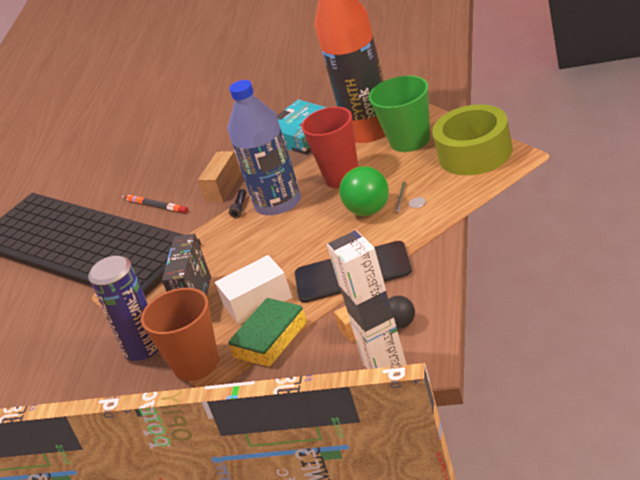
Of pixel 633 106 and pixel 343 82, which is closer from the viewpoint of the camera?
pixel 343 82

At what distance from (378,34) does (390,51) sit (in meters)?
0.071

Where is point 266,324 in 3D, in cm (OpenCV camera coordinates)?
(-6.5, 10.2, 153.9)

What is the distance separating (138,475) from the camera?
1.252 meters

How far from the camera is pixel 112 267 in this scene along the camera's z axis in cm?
152.5

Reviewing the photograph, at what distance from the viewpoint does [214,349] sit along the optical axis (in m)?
1.529

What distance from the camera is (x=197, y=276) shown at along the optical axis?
1632 millimetres

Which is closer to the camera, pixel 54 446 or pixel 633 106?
pixel 54 446

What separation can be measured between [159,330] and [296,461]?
37.9cm

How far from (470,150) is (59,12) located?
1151mm

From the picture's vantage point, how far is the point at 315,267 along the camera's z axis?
1.639 meters

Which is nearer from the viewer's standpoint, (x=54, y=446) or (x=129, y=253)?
(x=54, y=446)

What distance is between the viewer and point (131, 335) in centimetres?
155.5

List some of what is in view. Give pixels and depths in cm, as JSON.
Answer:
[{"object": "bolt", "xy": [237, 204], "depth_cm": 178.5}]

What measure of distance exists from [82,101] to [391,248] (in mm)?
800

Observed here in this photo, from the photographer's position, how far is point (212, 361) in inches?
60.23

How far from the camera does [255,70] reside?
213.6 cm

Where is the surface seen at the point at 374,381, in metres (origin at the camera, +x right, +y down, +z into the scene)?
(0.049, 0.127, 1.144)
